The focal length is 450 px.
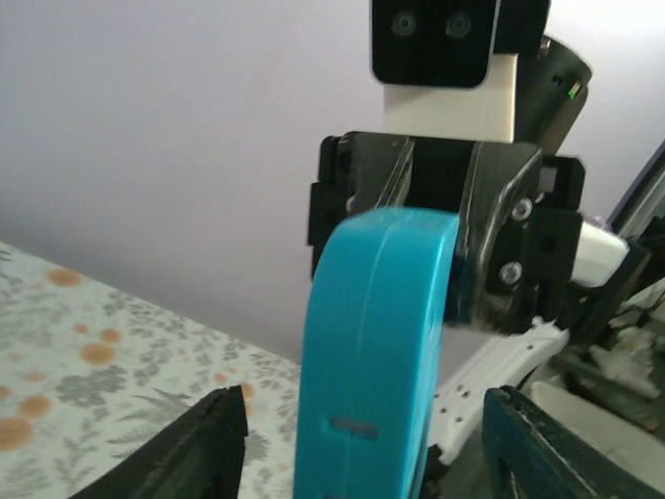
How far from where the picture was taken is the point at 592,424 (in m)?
0.909

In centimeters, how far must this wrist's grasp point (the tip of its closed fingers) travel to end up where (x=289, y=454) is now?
54.6

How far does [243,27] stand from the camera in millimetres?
639

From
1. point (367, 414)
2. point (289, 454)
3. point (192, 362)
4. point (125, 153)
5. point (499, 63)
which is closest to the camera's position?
point (367, 414)

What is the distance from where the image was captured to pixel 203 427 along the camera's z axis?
0.245 ft

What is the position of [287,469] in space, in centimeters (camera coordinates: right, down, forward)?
(-5.6, 27.5, 56.4)

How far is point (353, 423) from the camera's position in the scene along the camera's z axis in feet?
0.199

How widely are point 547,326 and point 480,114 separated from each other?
1.273 ft

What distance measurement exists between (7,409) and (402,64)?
54.6 cm

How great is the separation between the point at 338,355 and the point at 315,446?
0.014m

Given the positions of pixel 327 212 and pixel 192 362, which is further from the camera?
pixel 192 362

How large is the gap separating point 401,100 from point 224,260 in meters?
0.633

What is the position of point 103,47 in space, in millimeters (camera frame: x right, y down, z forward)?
(-331, -293, 662)

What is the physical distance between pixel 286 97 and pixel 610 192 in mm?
511

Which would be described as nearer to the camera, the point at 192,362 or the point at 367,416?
the point at 367,416

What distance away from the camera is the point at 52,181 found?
0.739 meters

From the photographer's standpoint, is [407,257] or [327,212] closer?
[407,257]

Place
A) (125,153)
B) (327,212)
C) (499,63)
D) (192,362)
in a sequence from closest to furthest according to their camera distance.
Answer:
(499,63) < (327,212) < (192,362) < (125,153)

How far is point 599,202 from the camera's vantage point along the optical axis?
667 mm

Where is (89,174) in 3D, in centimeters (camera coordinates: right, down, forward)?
(-38.6, -12.0, 73.0)

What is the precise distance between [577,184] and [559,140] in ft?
0.295

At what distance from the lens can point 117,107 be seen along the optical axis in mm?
691

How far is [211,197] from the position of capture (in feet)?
2.390

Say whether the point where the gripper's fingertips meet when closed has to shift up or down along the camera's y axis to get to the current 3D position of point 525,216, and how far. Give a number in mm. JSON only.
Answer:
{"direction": "up", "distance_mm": 45}

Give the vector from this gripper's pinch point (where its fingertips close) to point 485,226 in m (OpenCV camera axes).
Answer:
(0.030, -0.040, 0.009)

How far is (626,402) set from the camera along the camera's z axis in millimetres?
1281

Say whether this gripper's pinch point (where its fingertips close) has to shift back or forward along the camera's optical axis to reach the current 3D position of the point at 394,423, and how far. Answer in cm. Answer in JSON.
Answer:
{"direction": "back", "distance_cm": 3.6}
